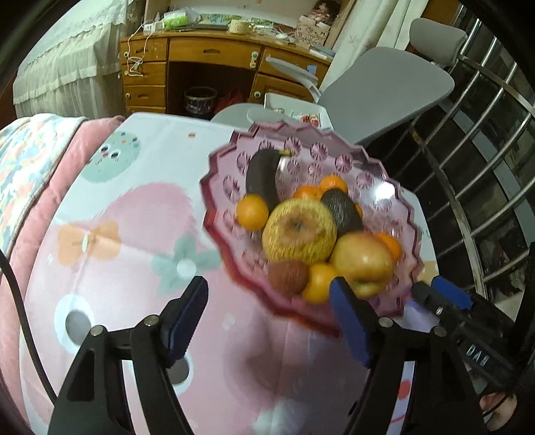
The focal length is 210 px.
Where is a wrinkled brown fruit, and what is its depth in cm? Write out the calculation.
Location: (288, 275)
Endpoints: (267, 279), (308, 279)
Size in the image = 308 − 267 = 41 px
Physical size ≈ 3.1 cm
Depth = focal length × physical size ÷ size in the image = 210 × 3.1 ÷ 41 = 15.9 cm
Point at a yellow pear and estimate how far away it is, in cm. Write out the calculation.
Location: (298, 232)
Endpoints: (263, 229), (336, 233)
Size in the image = √((336 − 263)² + (233 − 229)²) = 73 px
Physical size ≈ 6.3 cm
Depth = focal length × physical size ÷ size in the image = 210 × 6.3 ÷ 73 = 18.1 cm
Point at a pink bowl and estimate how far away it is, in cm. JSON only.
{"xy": [227, 214], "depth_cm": 18.5}
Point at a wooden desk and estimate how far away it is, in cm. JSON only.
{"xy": [187, 67], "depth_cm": 94.5}
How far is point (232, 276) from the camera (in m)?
0.14
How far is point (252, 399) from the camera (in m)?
0.15
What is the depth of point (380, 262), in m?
0.15
